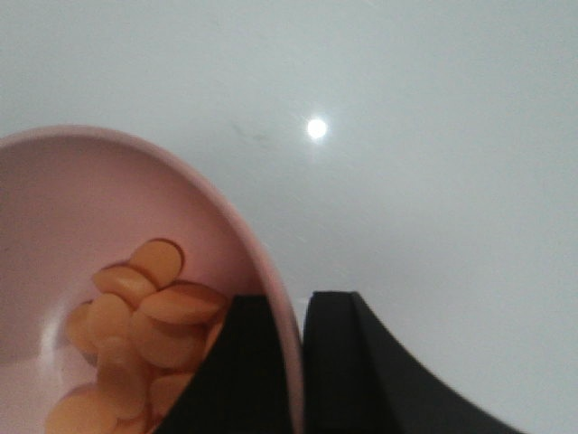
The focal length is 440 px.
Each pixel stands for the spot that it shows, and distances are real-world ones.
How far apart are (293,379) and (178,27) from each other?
1.108 feet

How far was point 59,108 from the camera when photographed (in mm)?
362

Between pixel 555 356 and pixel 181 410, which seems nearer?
pixel 181 410

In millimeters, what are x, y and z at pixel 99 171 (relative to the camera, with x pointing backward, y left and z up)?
(-130, 54, 10)

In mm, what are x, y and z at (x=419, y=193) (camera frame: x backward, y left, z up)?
(-278, -83, 8)

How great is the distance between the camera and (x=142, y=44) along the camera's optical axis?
1.189 ft

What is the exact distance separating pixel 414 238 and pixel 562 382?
4.12 inches

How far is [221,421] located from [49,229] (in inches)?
3.92

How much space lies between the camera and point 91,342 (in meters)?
0.15

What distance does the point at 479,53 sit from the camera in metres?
0.30

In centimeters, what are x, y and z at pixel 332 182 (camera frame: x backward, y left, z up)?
(-29.3, -3.1, 1.6)

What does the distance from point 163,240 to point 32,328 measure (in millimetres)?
54

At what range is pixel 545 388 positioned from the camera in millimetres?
234

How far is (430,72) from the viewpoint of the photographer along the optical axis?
30.3 cm

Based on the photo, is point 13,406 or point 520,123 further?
point 520,123

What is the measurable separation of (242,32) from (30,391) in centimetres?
28.2

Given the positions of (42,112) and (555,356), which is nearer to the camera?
(555,356)

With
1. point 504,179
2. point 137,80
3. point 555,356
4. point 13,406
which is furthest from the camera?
point 137,80

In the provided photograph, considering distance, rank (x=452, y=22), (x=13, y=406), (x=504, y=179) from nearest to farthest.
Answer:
(x=13, y=406)
(x=504, y=179)
(x=452, y=22)

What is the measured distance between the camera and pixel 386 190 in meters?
0.28

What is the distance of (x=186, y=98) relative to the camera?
0.34 meters

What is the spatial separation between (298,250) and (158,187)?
0.517 ft

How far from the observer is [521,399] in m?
0.23
